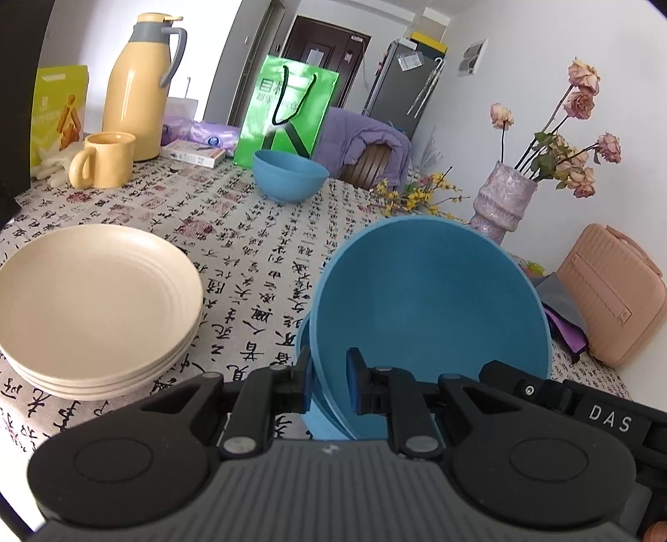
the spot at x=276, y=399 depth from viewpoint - 0.09 m
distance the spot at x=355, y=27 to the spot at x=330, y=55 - 0.64 m
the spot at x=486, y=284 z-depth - 0.19 m
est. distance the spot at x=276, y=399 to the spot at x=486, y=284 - 0.16 m
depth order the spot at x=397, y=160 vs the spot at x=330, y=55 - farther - The spot at x=330, y=55
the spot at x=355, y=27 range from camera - 3.64 m
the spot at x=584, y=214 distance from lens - 0.74 m
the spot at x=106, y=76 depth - 2.09 m
